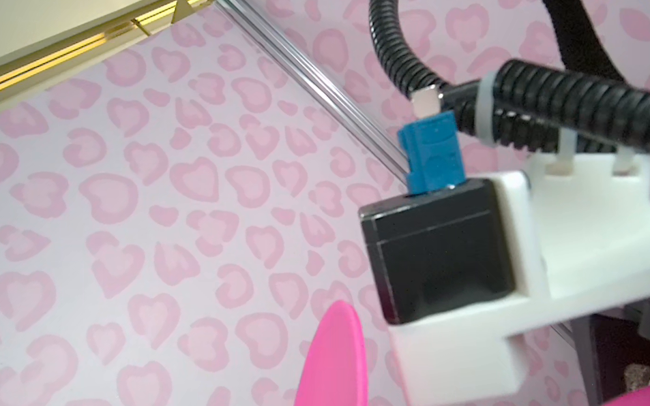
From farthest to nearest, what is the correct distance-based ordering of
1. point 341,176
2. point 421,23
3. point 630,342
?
point 341,176 > point 421,23 > point 630,342

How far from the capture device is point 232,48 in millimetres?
829

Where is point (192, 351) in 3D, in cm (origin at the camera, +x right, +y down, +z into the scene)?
(-16.0, 17.0, 54.5)

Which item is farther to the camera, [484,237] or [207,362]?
[207,362]

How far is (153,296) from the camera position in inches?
22.00

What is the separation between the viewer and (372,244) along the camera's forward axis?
102 millimetres

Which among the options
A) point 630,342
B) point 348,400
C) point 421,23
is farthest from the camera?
point 421,23

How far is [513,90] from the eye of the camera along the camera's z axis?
0.102 metres

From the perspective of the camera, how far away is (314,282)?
0.666 m

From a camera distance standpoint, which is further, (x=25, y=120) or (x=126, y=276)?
(x=25, y=120)

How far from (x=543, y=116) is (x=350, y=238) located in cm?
64.0

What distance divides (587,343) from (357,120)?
715 millimetres

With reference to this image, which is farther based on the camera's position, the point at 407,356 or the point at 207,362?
the point at 207,362

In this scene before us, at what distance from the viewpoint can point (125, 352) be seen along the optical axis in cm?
51.4

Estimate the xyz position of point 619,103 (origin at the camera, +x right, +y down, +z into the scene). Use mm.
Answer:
(55, -17, 86)

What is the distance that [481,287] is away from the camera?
0.099 m

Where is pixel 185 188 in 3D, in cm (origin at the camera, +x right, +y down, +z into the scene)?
(-19.8, -1.7, 65.3)

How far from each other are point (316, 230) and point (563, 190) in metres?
0.608

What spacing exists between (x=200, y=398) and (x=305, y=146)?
421mm

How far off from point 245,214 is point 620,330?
574 mm

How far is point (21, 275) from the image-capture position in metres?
0.508

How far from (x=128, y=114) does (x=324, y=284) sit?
36.5 centimetres

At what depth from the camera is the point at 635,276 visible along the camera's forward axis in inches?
3.63
